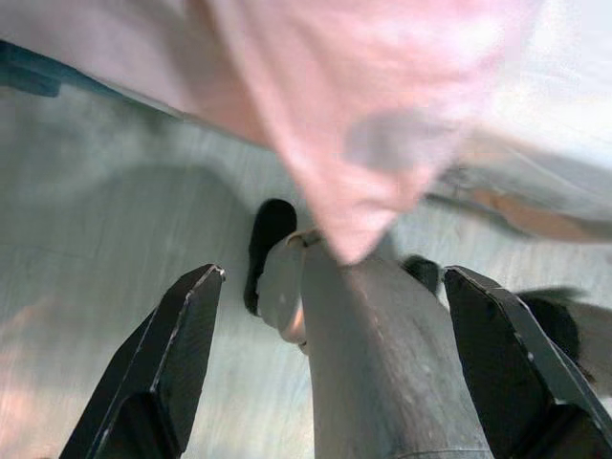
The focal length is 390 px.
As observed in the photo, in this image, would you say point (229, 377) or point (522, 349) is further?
point (229, 377)

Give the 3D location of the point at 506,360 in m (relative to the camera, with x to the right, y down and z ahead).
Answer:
(0.041, 0.027, 0.079)

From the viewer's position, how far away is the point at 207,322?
98 mm

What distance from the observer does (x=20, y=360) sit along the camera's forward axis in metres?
0.58

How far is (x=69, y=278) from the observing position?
1.912 ft

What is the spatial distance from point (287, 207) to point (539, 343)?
55.1cm

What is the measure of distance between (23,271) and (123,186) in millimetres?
192

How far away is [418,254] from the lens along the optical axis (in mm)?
673

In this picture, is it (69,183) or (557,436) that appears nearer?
(557,436)

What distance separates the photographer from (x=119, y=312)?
0.60 metres

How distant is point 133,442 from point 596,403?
0.08 metres

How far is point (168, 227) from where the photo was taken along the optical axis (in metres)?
0.60

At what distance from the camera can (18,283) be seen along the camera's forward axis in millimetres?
571

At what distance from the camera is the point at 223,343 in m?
0.64

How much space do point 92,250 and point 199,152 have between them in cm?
21.9

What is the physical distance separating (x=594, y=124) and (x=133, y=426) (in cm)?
25.8

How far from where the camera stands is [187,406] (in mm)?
82

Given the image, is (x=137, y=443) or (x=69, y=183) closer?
(x=137, y=443)

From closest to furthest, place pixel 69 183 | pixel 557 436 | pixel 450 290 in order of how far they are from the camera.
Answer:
pixel 557 436, pixel 450 290, pixel 69 183

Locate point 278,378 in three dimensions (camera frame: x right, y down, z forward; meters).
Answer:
(-0.049, 0.258, 0.662)

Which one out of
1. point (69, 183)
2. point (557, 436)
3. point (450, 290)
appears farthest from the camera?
point (69, 183)

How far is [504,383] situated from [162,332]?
0.07 m

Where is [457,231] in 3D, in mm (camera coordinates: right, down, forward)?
(268, 8, 689)
